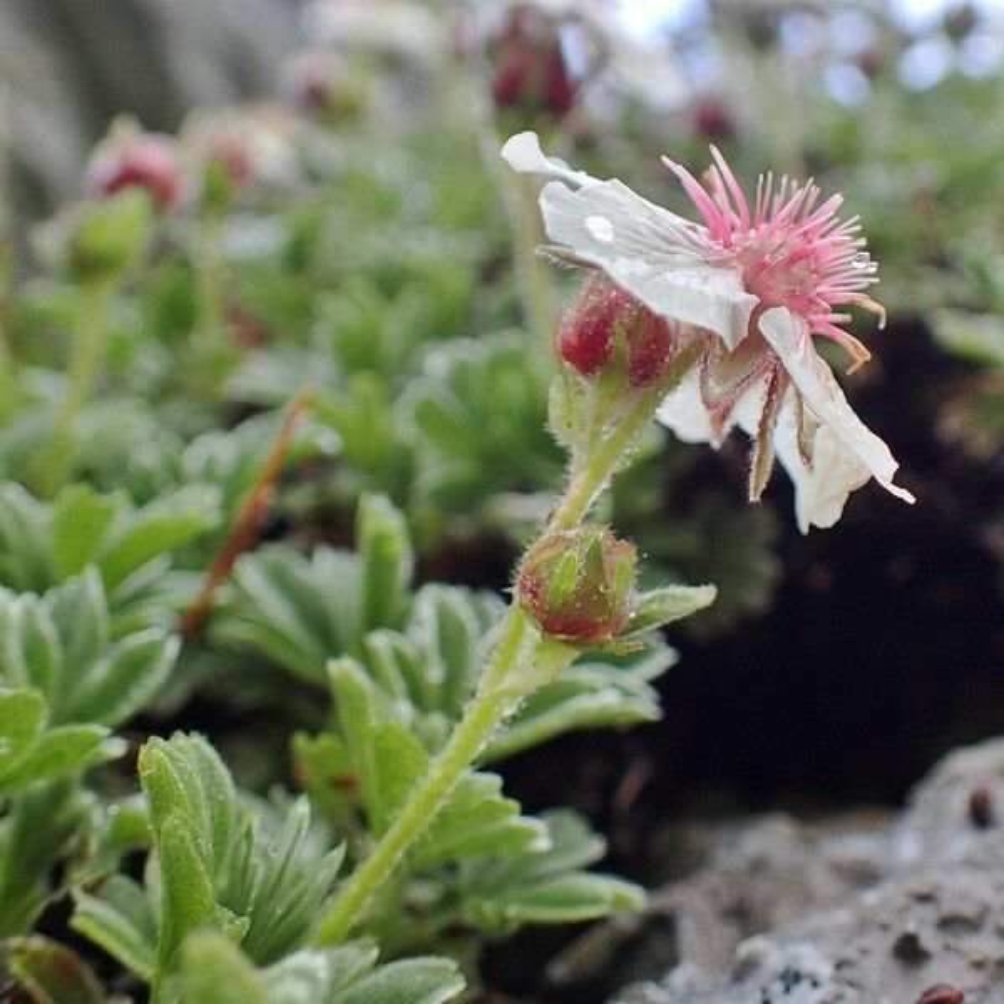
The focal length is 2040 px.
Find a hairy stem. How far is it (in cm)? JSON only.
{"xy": [434, 783], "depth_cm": 13.6}
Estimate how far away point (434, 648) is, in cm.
17.2
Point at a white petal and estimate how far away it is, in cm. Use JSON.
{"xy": [640, 243], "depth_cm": 13.0}
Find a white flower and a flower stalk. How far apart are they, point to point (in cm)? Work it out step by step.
White flower: at (740, 313), depth: about 13.0 cm
Flower stalk: at (504, 666), depth: about 13.6 cm
Offset in the image plane: about 2.7 cm
Depth offset = 13.6 - 13.0 = 0.6 cm
Straight-line distance = sqrt(offset in the image plane^2 + depth offset^2) = sqrt(2.7^2 + 0.6^2) = 2.8 cm
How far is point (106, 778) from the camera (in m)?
0.173
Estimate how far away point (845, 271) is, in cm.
14.1
